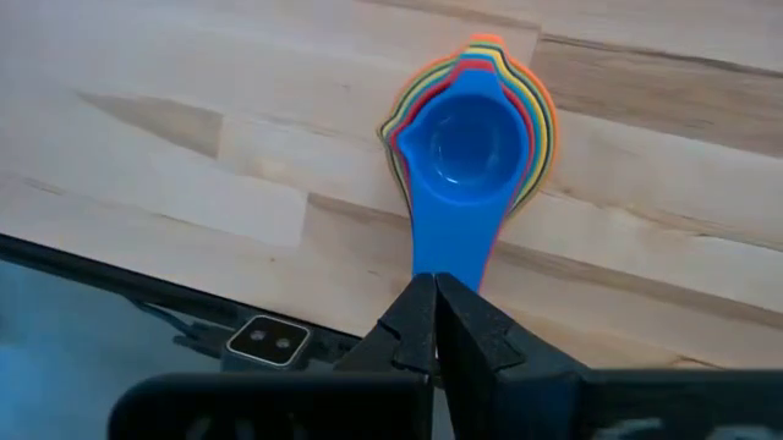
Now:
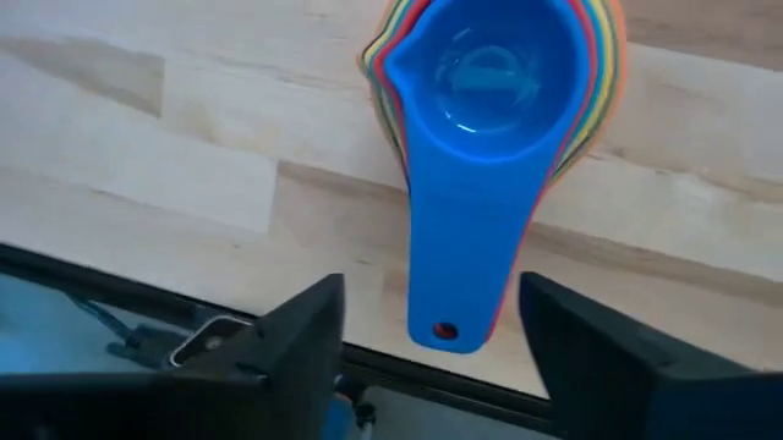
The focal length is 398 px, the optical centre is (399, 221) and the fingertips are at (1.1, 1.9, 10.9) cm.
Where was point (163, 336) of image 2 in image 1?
[215, 331]
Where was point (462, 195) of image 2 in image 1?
[448, 226]
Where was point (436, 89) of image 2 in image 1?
[431, 157]
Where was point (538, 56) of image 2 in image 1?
[497, 138]
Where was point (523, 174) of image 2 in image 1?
[488, 213]
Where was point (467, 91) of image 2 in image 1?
[452, 157]
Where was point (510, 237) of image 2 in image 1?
[480, 256]
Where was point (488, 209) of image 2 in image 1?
[465, 236]
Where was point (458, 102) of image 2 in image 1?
[446, 163]
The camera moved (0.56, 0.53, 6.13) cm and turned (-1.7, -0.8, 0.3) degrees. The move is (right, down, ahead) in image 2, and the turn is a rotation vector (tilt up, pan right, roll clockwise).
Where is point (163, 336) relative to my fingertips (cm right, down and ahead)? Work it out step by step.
Match in image 1: (215, 331)
Lens distortion: small
With the camera's turn undone = (215, 331) rotated by (1.7, 0.8, -0.3) degrees = (224, 319)
Parallax in x = 224 - 163 = 61 px
Pixels from centre = 224 - 399 = -175 px
Depth = (focal length · move right - pixels from centre · move ahead) / parallax = (398 · 0.56 - (-175) · 6.13) / 61 = (222.88 - (-1072.75)) / 61 = 1295.63 / 61 = 21.2 cm
Right of the camera ≈ -12.8 cm
Down from the camera ≈ 6.2 cm
From the fingertips = (right, down, depth) - fingertips = (-12.8, 6.2, 21.2) - (1.1, 1.9, 10.9) = (-13.9, 4.3, 10.3) cm
If I closed now, would that point be between the fingertips? no
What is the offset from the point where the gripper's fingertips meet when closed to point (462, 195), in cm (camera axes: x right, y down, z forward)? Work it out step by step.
Match in image 1: (448, 226)
Lens distortion: small
With the camera's turn undone = (448, 226) rotated by (1.7, 0.8, -0.3) degrees = (454, 214)
Parallax in y = 214 - 195 = 19 px
Pixels from centre = 214 - 221 = -7 px
Depth = (focal length · move down - pixels from centre · move ahead) / parallax = (398 · 0.53 - (-7) · 6.13) / 19 = (210.94 - (-42.91)) / 19 = 253.85 / 19 = 13.4 cm
Right of the camera = (x - centre x) · depth / focal length = (462 - 399) · 13.4 / 398 = 2.1 cm
Down from the camera = (y - centre y) · depth / focal length = (195 - 221) · 13.4 / 398 = -0.9 cm
From the fingertips = (right, down, depth) - fingertips = (2.1, -0.9, 13.4) - (1.1, 1.9, 10.9) = (1.0, -2.8, 2.5) cm
If I closed now, would that point be between the fingertips? no
